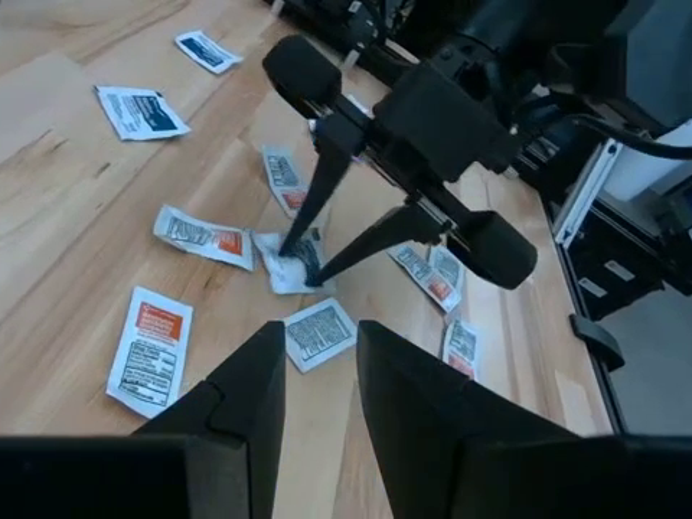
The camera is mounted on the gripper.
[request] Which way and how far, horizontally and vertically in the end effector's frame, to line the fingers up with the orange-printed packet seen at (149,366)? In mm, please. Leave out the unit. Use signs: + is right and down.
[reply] [-69, 58]
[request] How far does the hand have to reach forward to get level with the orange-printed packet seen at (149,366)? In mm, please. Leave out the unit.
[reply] 82
